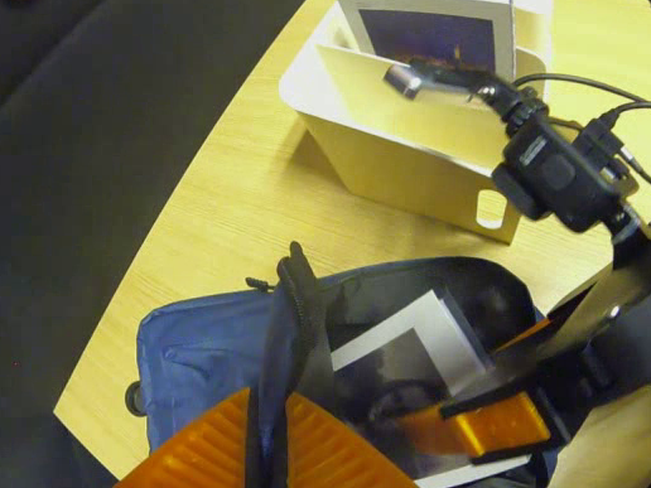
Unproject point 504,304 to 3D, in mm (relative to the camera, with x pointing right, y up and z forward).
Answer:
(175, -66, 360)

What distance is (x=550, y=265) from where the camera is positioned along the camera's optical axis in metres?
0.402

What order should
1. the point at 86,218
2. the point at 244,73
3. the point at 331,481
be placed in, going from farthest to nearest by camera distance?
the point at 244,73, the point at 86,218, the point at 331,481

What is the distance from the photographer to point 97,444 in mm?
463

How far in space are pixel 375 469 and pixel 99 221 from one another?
0.483m

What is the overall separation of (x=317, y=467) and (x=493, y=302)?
0.315 m

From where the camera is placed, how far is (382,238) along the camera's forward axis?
0.468 meters

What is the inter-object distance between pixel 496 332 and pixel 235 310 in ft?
0.828

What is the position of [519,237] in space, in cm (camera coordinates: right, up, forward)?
(22.2, 0.7, 42.2)

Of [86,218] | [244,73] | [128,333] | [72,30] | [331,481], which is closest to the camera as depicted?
[331,481]

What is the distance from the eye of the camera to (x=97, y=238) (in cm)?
46.4

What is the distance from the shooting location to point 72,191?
39.2 cm

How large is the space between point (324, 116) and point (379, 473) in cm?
31.3

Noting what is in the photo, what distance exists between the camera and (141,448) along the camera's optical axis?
44.6 centimetres

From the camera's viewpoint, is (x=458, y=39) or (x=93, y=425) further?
(x=93, y=425)

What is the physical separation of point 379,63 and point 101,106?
1.012 feet

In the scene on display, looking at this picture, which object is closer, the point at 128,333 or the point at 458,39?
the point at 458,39

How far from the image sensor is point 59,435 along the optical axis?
18.67 inches

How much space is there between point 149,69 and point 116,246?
0.909ft

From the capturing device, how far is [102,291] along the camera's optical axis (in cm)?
50.9

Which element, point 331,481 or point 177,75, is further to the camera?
point 177,75

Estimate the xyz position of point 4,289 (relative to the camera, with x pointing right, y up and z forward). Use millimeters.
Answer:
(-353, -62, 343)

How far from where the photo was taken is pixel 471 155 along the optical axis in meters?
0.446
